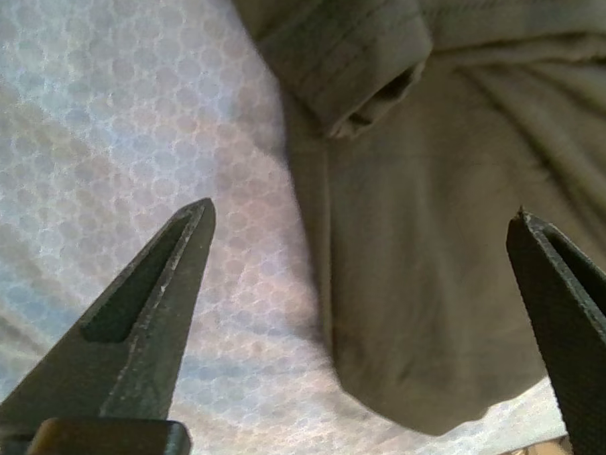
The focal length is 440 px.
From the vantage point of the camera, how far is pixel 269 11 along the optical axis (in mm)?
136

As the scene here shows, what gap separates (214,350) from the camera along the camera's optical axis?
7.01 inches

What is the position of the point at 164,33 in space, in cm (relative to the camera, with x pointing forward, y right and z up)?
(13.7, -4.3, 6.0)

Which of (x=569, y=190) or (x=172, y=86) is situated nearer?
(x=172, y=86)

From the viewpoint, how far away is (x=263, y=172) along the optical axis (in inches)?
6.28

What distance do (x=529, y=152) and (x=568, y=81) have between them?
1.23 inches

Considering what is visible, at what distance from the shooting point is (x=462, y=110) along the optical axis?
164mm

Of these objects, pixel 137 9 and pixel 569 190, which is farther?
pixel 569 190

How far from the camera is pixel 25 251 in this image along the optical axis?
0.518 feet

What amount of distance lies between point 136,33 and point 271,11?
0.137 ft

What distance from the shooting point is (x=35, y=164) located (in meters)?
0.147

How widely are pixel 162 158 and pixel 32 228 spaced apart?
0.052 meters

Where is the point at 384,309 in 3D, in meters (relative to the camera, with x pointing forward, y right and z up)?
(0.189, 0.036, -0.036)

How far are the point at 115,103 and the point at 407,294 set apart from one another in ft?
0.441

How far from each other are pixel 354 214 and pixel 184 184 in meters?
0.064

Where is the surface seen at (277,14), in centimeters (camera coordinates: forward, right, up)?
(13.6, -0.8, 6.6)

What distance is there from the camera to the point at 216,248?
0.166m

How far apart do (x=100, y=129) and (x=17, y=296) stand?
72 millimetres

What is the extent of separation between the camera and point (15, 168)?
0.147m

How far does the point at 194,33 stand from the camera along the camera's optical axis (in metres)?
0.138
